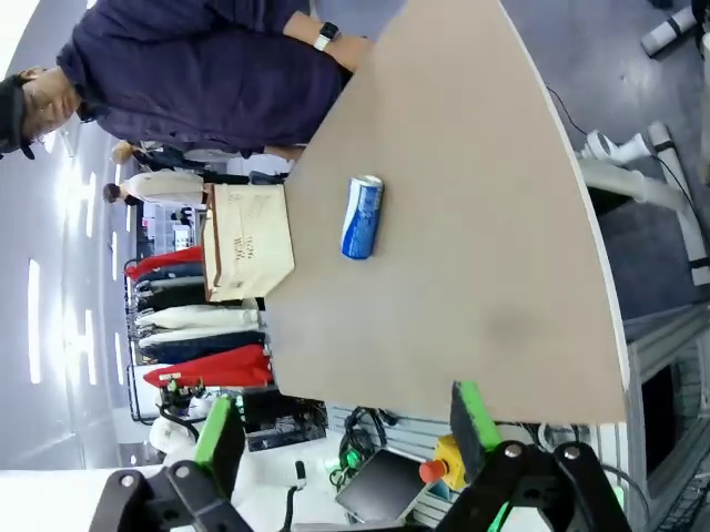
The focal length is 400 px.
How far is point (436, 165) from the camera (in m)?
0.500
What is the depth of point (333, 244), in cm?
81.4
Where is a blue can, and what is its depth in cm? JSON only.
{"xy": [366, 187], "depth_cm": 59.1}
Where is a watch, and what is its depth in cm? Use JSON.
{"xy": [328, 32], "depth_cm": 73.0}
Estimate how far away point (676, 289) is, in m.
0.848
